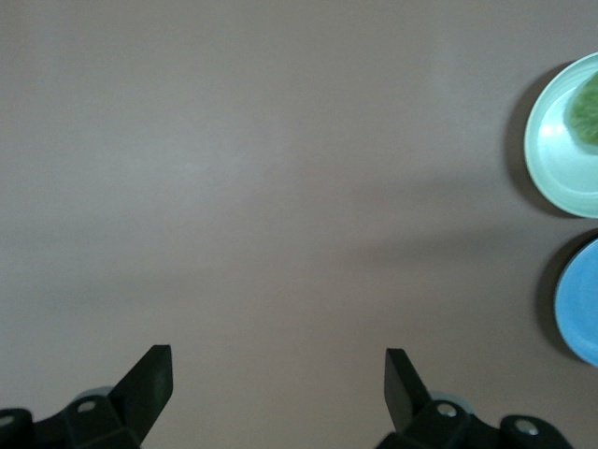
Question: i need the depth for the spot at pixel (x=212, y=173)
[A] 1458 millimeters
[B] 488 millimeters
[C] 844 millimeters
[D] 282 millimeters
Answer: B

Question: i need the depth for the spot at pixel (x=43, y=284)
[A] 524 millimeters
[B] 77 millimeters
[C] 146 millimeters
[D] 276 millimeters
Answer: A

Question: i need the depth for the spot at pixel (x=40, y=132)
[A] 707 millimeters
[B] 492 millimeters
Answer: B

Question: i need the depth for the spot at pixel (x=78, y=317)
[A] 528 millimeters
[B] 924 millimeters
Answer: A

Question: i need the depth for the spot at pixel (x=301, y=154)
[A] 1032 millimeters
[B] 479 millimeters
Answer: B

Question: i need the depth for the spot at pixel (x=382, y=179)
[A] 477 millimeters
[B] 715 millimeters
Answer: A

